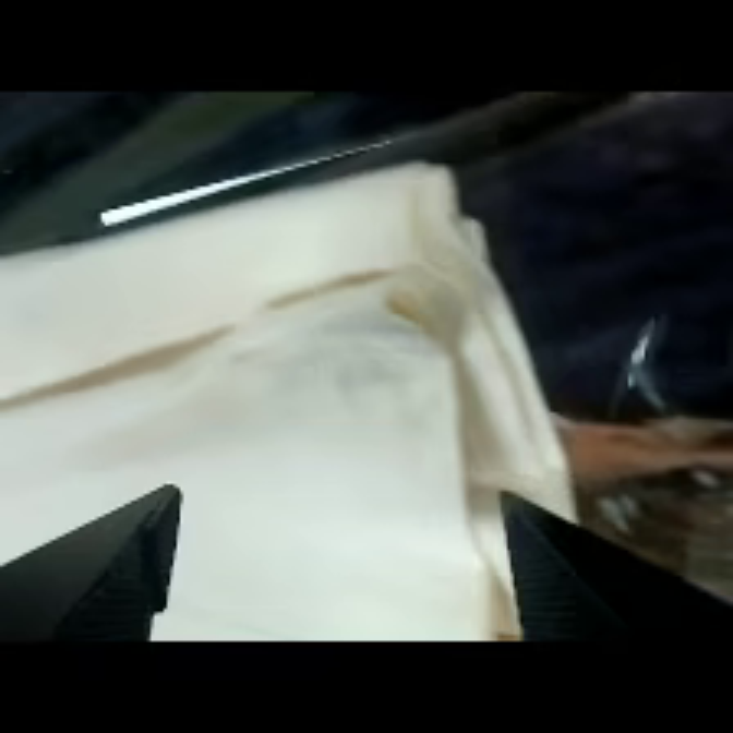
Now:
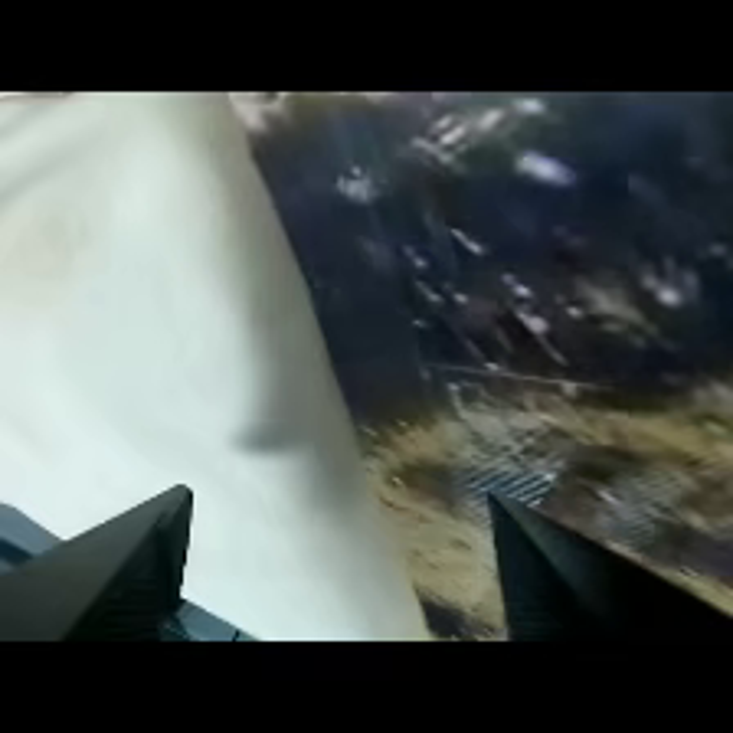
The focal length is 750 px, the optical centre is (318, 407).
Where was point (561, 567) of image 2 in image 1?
on the gripper
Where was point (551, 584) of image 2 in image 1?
on the gripper
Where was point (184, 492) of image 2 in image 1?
on the gripper
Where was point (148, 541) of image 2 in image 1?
on the gripper
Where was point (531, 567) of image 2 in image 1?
on the gripper
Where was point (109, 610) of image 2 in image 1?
on the gripper
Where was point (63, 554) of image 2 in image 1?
on the gripper
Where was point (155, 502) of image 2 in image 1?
on the gripper
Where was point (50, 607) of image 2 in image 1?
on the gripper
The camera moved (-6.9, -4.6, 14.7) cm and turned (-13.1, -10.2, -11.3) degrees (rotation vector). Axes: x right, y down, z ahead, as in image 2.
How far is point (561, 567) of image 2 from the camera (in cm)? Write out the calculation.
Same point in image 1: it moves with the camera, so can't triangulate
Depth ≈ 12.7 cm
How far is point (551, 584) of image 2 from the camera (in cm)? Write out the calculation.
Same point in image 1: it moves with the camera, so can't triangulate
Depth ≈ 13.1 cm
